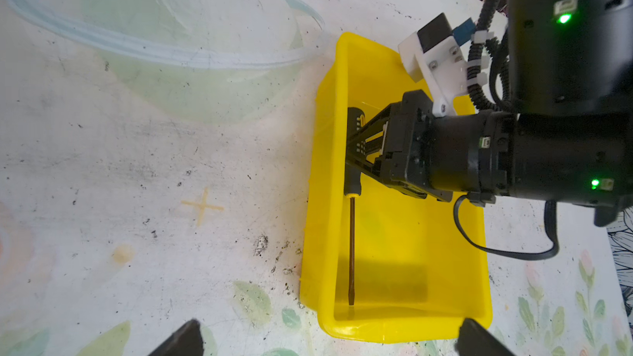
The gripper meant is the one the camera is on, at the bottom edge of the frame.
(1) How far away is the thin shaft from the hand's fingertips? I need it in centimetres. Number only.
Solution: 18.7
